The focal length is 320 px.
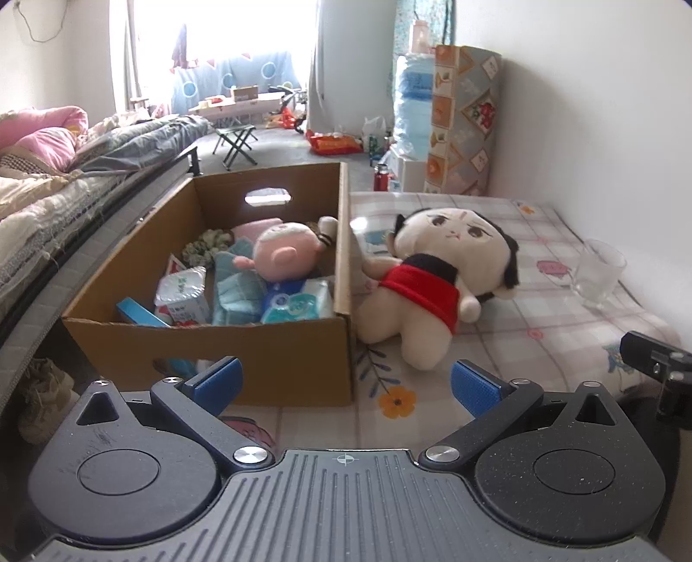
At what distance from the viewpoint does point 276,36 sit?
284.5 cm

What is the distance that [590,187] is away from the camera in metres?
0.502

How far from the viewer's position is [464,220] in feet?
1.144

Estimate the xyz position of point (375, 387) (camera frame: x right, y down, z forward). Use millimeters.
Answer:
(26, 98, 300)

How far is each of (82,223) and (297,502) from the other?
86.6 centimetres

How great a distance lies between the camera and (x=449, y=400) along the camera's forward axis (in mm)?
280

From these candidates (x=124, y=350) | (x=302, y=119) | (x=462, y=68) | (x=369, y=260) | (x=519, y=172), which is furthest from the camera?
(x=302, y=119)

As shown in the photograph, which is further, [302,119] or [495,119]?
[302,119]

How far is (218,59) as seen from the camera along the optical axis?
9.579ft

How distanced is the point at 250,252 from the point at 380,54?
2.411 meters

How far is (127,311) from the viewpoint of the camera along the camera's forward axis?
29.9cm

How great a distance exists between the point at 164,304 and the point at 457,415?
0.326m

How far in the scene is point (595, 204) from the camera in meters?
0.492

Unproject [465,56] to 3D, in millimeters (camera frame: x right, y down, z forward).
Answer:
(307, -603, 661)

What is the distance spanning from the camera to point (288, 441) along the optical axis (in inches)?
10.09

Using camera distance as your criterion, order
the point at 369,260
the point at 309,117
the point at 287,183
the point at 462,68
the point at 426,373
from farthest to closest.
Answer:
the point at 309,117
the point at 462,68
the point at 287,183
the point at 369,260
the point at 426,373

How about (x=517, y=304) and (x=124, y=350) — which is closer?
(x=124, y=350)

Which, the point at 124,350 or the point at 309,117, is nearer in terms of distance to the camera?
the point at 124,350

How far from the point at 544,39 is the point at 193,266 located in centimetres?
92.4

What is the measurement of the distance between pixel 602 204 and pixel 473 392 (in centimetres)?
60.4

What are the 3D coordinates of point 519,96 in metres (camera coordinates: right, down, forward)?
(0.474, -0.525, 0.698)

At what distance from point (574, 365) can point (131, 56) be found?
3768 millimetres

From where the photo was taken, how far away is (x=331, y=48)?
6.771 ft
